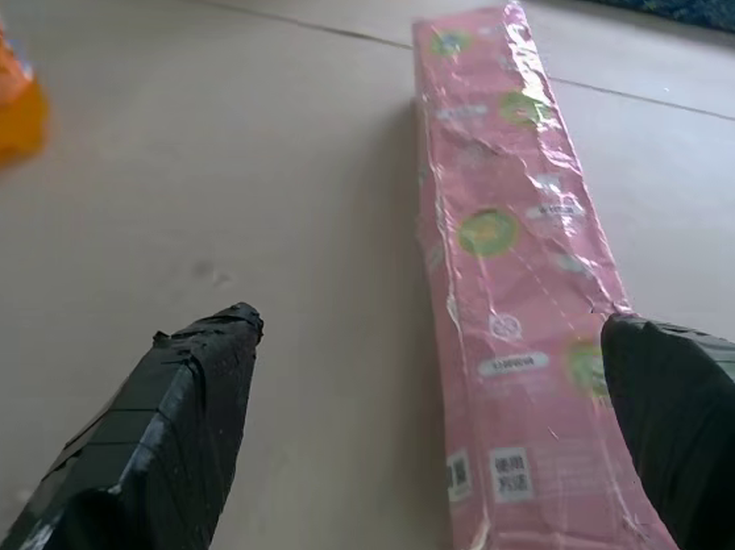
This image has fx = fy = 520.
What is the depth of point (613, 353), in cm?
9.8
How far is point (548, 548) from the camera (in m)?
0.131
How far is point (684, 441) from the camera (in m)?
0.074
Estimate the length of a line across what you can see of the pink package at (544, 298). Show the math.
True size ≈ 6.2 cm
Opposite edges: (436, 322), (620, 283)
Apparent size = √((620 - 436)² + (322 - 283)²) = 188 px
